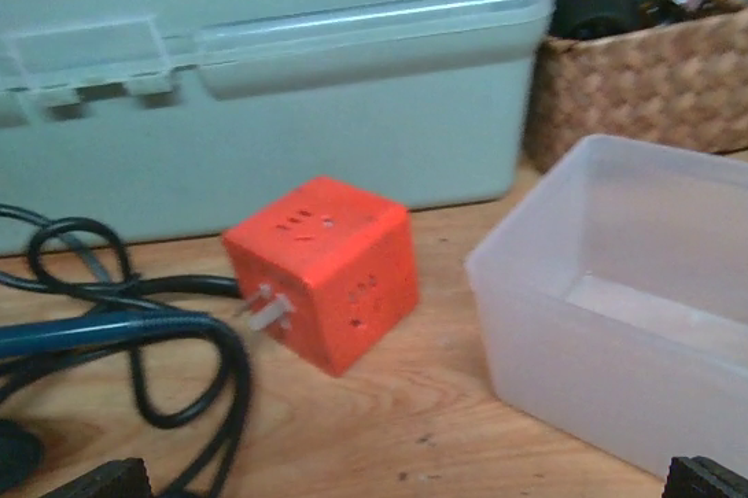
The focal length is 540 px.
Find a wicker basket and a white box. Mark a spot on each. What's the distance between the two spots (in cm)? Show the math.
Wicker basket: at (739, 80), depth: about 30.0 cm
White box: at (653, 295), depth: about 25.2 cm
Offset in the image plane: about 14.2 cm
Depth offset = 30.0 - 25.2 = 4.8 cm
Total distance = sqrt(offset in the image plane^2 + depth offset^2) = sqrt(14.2^2 + 4.8^2) = 15.0 cm
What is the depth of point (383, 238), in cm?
22.4
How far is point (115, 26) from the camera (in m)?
0.241
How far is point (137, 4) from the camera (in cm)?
23.7
